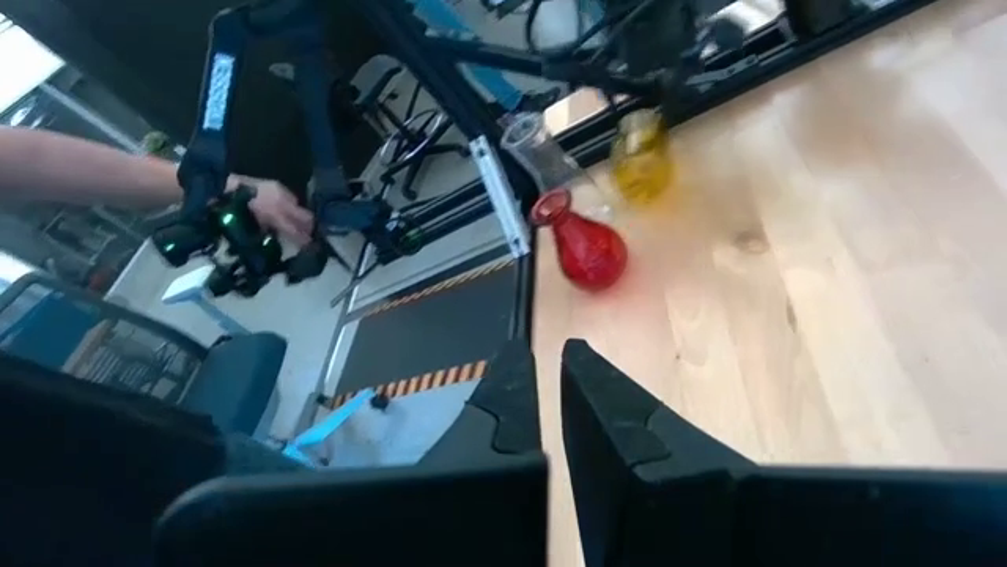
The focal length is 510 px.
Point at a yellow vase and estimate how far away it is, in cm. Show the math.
Position in the image: (641, 148)
Endpoints: (635, 112), (647, 203)
Size in the image = √((647 - 635)² + (203 - 112)²) = 92 px
Real size ≈ 9.4 cm
Distance = focal length · real size / size in the image = 510 · 9.4 / 92 = 52.1 cm
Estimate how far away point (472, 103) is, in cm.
57.7
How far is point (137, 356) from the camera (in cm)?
182.8
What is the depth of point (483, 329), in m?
1.875
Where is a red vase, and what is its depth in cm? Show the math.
Position in the image: (589, 243)
Endpoints: (538, 201), (616, 279)
Size in the image = √((616 - 538)² + (279 - 201)²) = 110 px
Real size ≈ 10.6 cm
Distance = focal length · real size / size in the image = 510 · 10.6 / 110 = 49.1 cm
